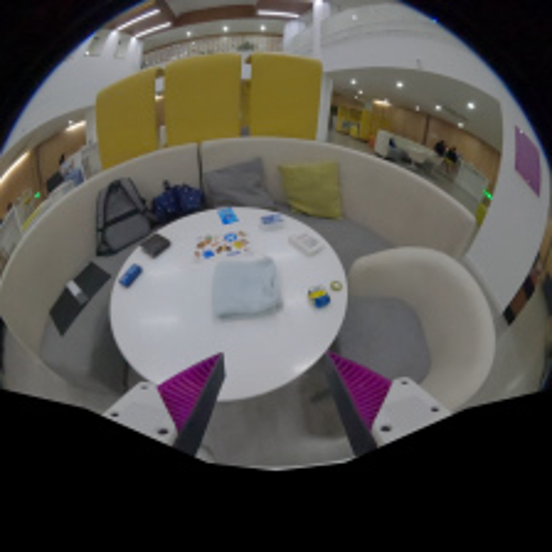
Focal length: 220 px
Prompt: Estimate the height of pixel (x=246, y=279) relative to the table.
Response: 0.019 m

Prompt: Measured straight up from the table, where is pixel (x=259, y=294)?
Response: 0.017 m

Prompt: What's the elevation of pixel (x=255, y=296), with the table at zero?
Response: 0.018 m

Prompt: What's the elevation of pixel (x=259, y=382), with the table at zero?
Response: 0.000 m

